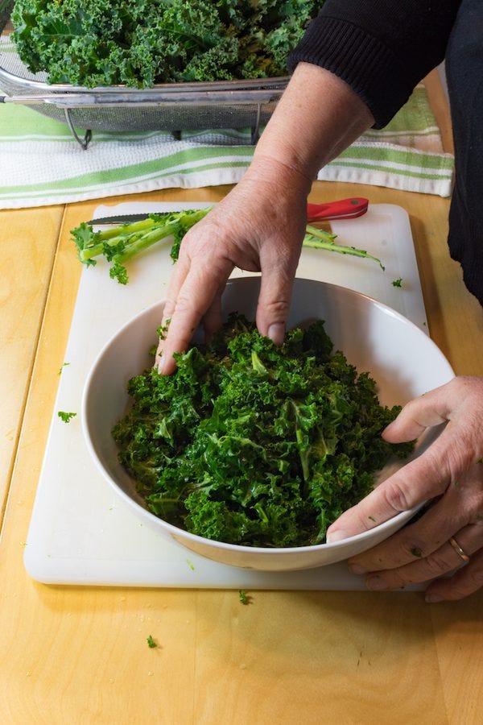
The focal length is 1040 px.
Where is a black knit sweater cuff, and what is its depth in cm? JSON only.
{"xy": [357, 65], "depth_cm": 75.9}
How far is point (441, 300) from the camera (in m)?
0.910
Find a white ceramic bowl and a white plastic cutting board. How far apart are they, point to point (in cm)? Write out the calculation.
White ceramic bowl: pixel (349, 335), depth ≈ 79.3 cm
White plastic cutting board: pixel (85, 495), depth ≈ 76.5 cm
Difference across the image ≈ 23.0 cm
Depth difference = 79.3 − 76.5 = 2.8 cm
Total distance = √(difference across the image² + depth difference²) = √(23.0² + 2.8²) = 23.2 cm
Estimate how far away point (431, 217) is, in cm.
98.4
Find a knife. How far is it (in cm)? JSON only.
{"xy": [313, 213], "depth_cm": 93.4}
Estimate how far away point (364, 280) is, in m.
0.909
